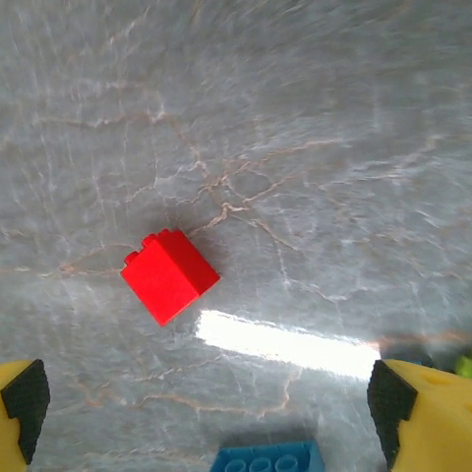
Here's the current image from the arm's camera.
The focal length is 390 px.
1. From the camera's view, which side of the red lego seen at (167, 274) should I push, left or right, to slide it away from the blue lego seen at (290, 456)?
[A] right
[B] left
A
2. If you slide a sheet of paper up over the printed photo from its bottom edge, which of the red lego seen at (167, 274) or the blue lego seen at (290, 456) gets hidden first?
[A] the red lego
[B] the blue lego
B
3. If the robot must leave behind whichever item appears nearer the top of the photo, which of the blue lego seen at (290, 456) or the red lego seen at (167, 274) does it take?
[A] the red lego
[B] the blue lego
B
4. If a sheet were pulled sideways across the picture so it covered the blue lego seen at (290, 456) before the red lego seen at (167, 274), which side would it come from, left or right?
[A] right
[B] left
A
